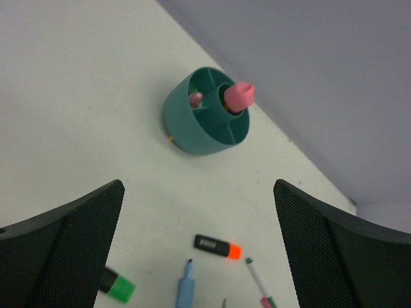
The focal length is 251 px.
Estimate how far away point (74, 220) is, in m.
0.10
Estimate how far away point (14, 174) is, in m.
0.30
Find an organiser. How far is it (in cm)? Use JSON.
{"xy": [199, 131], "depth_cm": 40.4}
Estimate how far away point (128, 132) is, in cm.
41.6
